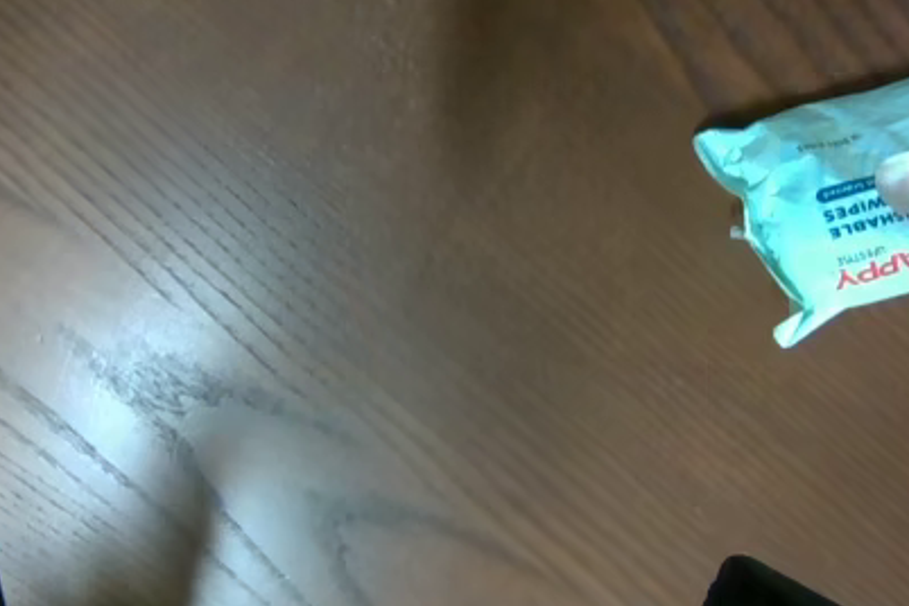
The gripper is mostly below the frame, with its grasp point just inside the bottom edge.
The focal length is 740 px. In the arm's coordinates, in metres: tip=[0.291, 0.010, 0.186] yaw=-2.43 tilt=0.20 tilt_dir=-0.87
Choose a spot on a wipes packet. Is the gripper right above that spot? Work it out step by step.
Wipes packet: pixel (901, 179)
Where the gripper would land: (348, 296)
Error right in the picture ≈ 0.181 m
Error up in the picture ≈ 0.048 m
Picture right, in the arm's axes = (cos(yaw), sin(yaw)) = (cos(-2.43), sin(-2.43)) = (-0.757, -0.653)
Picture up, in the arm's axes = (-sin(yaw), cos(yaw)) = (0.653, -0.757)
Move = error right × picture right + error up × picture up = 0.181 × (-0.757, -0.653) + 0.048 × (0.653, -0.757) = (-0.106, -0.155) m
Target = tip + move = (0.291, 0.010) + (-0.106, -0.155) = (0.185, -0.145) m
Length of the move = √((-0.106)² + (-0.155)²) = 0.188 m
Lined up (within 0.02 m)? 0.188 ≥ 0.02, so no
